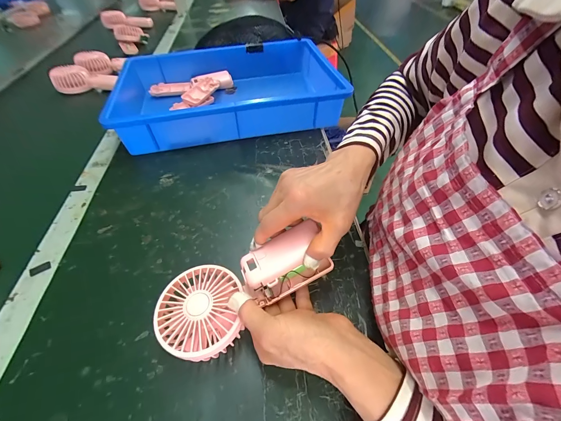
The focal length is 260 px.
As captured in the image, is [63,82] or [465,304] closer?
[465,304]

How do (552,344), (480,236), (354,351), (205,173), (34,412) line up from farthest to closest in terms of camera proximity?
1. (205,173)
2. (34,412)
3. (354,351)
4. (480,236)
5. (552,344)

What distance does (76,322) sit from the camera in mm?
284

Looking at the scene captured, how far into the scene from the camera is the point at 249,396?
0.793 ft

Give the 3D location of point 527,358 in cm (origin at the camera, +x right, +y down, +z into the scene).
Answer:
(12.2, 7.3, 12.7)

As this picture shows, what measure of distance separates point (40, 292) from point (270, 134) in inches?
16.35

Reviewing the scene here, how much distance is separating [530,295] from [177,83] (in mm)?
706

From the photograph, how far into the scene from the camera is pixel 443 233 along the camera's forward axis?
183 millimetres

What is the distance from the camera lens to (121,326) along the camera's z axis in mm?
283

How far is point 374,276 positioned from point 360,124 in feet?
0.560

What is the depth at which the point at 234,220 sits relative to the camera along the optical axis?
37.8cm

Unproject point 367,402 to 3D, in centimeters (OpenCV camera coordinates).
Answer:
(6.2, 13.7, 18.4)

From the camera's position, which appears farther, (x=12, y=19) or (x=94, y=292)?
(x=12, y=19)

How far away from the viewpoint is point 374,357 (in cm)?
20.1

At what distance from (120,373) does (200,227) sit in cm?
18.2

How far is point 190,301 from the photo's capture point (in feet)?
0.830

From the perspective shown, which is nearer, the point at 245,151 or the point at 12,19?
the point at 245,151

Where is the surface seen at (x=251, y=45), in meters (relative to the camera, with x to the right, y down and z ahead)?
(-0.070, -0.399, 0.624)

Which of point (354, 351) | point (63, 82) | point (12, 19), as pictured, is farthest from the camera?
point (12, 19)

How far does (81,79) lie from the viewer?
0.641 metres

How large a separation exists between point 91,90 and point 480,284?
0.874 meters

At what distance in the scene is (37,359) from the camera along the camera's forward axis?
261 millimetres

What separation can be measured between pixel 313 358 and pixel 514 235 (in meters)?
0.153
